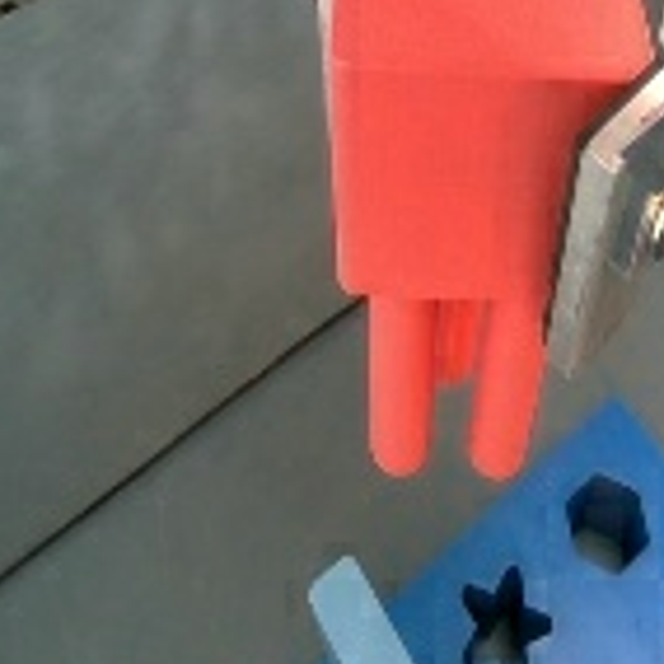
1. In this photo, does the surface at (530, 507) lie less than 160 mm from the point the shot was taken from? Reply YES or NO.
NO
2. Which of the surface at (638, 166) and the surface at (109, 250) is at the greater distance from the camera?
surface at (109, 250)
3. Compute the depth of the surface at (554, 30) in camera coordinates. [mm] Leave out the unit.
119
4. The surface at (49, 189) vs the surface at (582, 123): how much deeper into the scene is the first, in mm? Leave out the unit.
325
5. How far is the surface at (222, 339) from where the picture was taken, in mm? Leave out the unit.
481
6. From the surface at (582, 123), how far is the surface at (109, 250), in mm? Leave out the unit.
379
